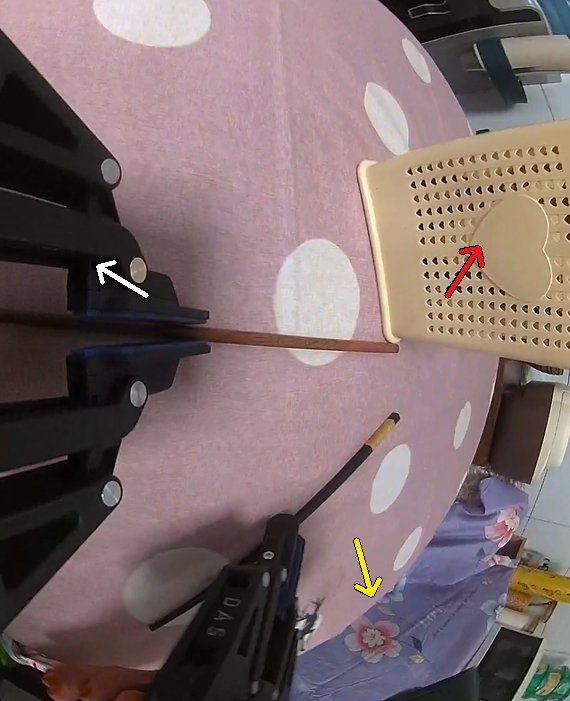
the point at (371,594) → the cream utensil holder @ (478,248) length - 406mm
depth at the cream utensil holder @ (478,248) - 148mm
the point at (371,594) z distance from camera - 312mm
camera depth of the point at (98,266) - 66mm
